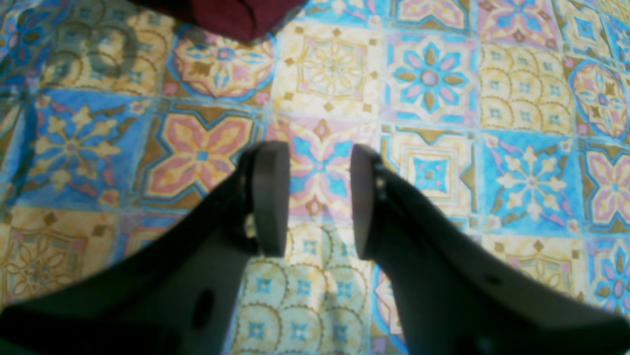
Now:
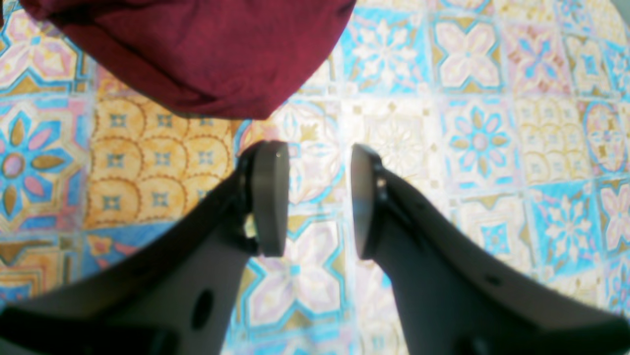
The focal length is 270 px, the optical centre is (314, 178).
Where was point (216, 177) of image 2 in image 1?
[354, 313]
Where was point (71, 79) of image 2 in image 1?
hidden
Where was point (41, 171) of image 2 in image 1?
hidden
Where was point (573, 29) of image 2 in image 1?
out of view
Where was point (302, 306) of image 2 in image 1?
out of view
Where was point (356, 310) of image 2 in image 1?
out of view
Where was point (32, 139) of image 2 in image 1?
hidden
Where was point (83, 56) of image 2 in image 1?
hidden
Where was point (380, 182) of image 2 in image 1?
on the gripper
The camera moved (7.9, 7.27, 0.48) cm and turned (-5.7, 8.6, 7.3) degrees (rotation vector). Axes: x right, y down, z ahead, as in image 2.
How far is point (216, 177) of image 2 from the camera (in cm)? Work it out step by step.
Same point in image 1: (354, 313)
Lens distortion: small
Without the rotation = (354, 313) rotated by (5.7, -8.6, -7.3) degrees = (327, 276)
Parallax in x = 327 − 216 = 111 px
Pixels from centre = 327 − 314 = 13 px
Depth = (focal length × move right − pixels from centre × move ahead) / parallax = (270 × 7.9 − 13 × 0.48) / 111 = (2133 − 6.24) / 111 = 2126.76 / 111 = 19.2 cm
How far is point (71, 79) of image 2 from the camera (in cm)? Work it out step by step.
Same point in image 1: hidden, so can't triangulate
Depth ≈ 18.0 cm
